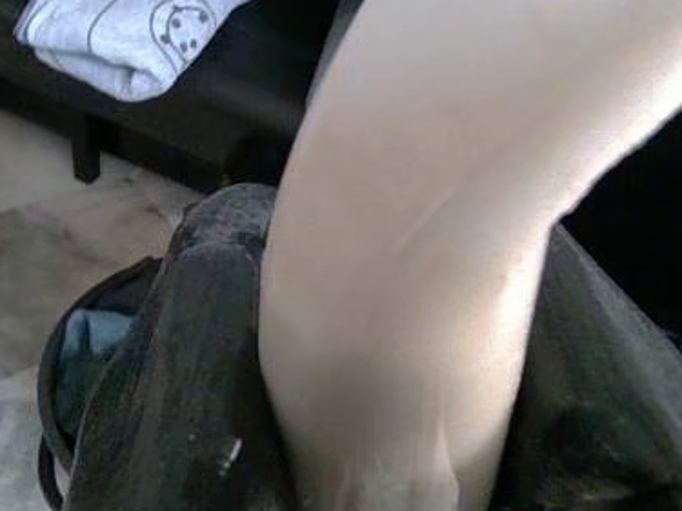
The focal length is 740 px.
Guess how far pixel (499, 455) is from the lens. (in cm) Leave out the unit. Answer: 6.6
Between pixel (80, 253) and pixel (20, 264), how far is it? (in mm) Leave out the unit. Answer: 84
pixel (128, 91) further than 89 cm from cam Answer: No.
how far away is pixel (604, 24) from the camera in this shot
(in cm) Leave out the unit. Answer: 6.5
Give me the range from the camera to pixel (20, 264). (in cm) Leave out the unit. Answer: 101.3
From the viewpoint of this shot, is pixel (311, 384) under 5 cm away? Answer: No.
